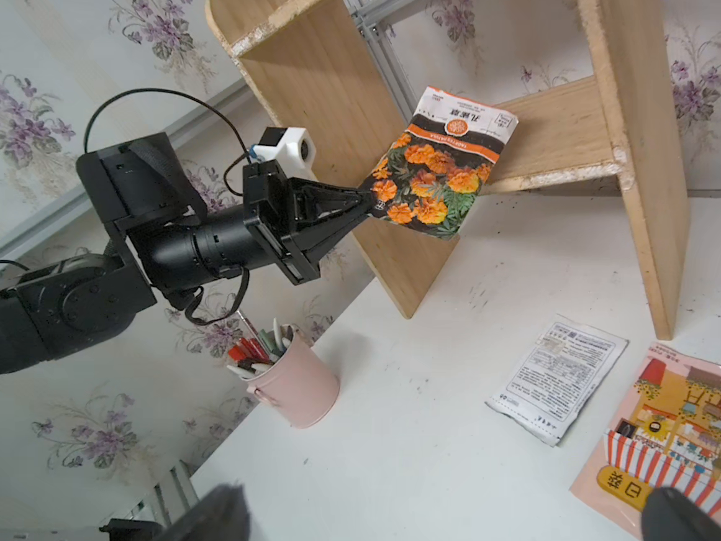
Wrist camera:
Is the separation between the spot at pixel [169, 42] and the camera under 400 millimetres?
no
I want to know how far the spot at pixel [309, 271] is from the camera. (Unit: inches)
~16 inches
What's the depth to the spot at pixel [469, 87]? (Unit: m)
~0.76 metres
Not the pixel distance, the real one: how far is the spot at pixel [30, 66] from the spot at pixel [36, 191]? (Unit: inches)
~6 inches
